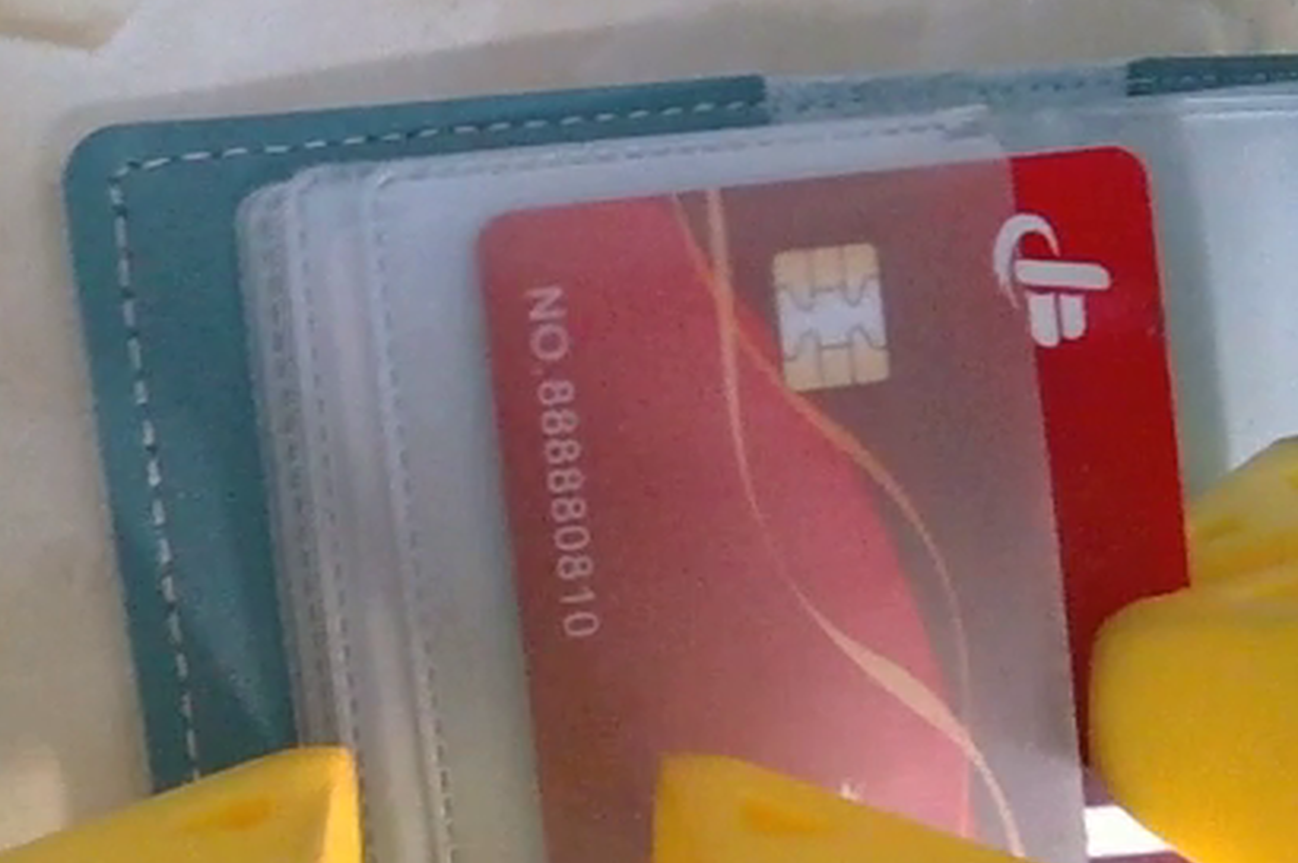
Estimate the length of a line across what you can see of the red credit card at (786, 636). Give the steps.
True size ≈ 4.9 cm
Opposite edges: (529, 664), (1132, 599)
Size in pixels = √((1132 − 529)² + (664 − 599)²) = 606 px
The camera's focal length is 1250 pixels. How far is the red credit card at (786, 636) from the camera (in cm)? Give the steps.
Depth = focal length × true size / size in pixels = 1250 × 4.9 / 606 = 10.1 cm
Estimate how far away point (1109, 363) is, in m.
0.099
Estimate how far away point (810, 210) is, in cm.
9.7
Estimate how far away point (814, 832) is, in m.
0.077
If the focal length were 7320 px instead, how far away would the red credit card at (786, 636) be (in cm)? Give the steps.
Depth = focal length × true size / size in pixels = 7320 × 4.9 / 606 = 59.2 cm
